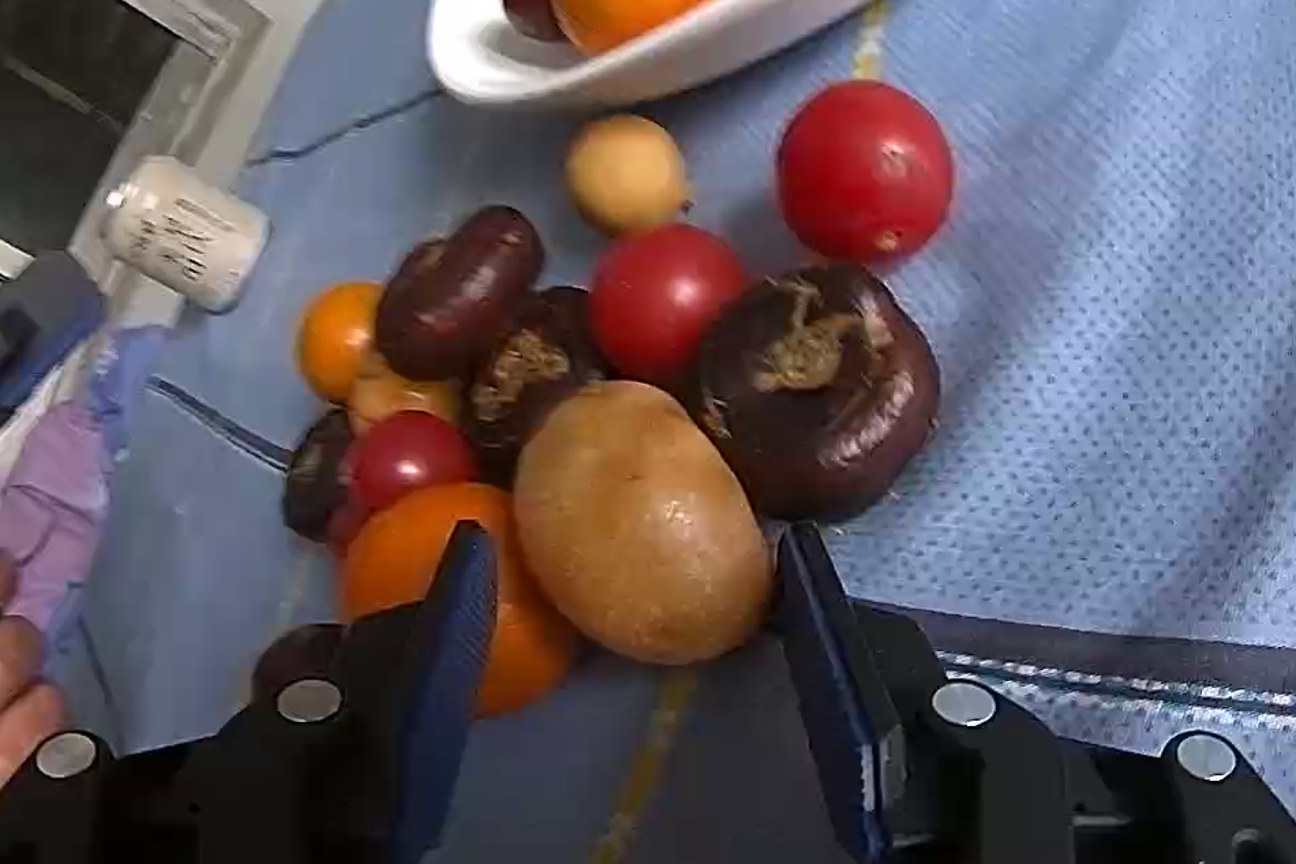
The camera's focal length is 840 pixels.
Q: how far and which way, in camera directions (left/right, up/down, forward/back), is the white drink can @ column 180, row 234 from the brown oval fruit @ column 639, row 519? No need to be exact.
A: Left by 25 centimeters; up by 8 centimeters; forward by 29 centimeters.
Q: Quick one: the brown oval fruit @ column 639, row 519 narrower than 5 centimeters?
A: Yes.
